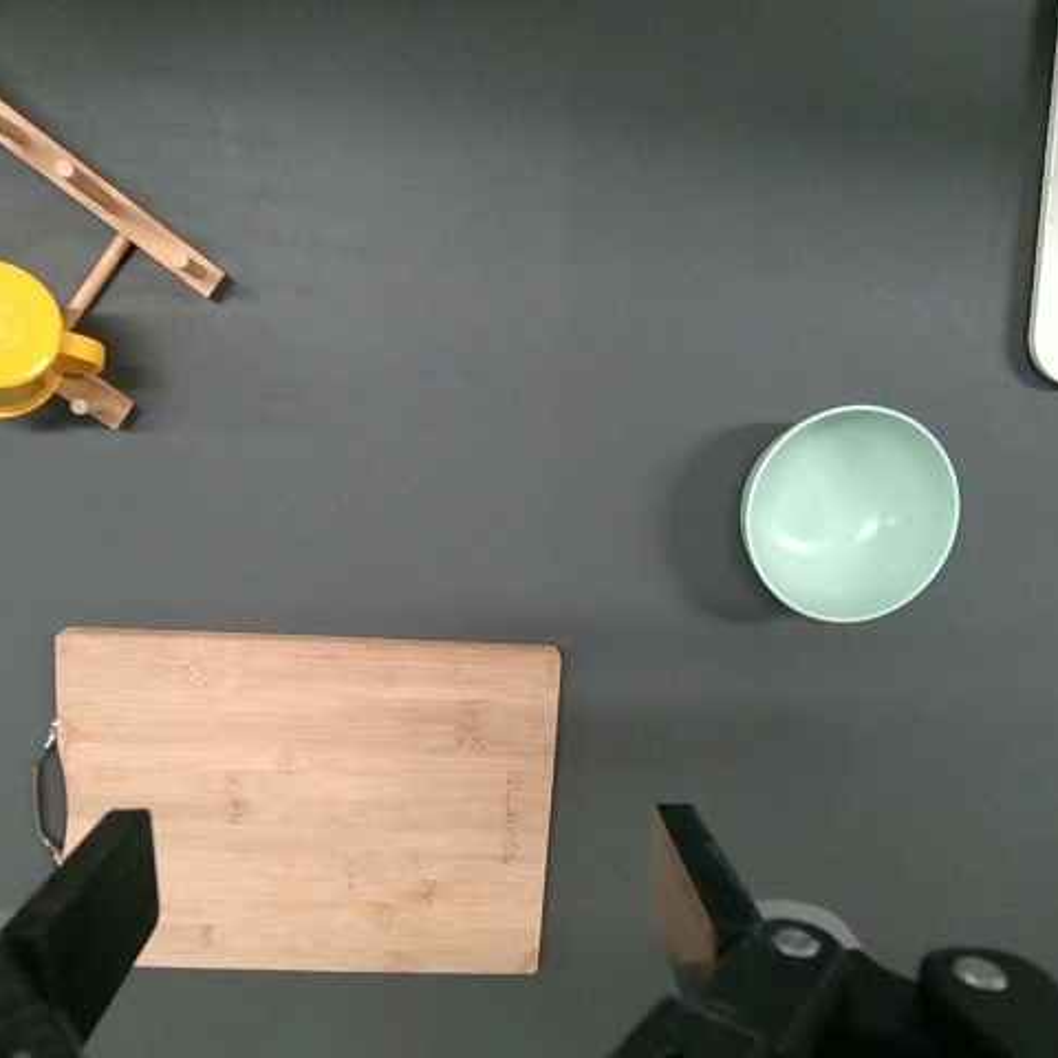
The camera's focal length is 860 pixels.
Operator: Please tell me the depth of the cutting board as seen from the camera. (Unit: cm)
Robot: Seen from the camera, the cutting board lies at a depth of 57.8 cm.
Operator: Looking at the picture, what's the actual width of the cutting board, in cm?
Robot: In reality, the cutting board is 32.7 cm wide.
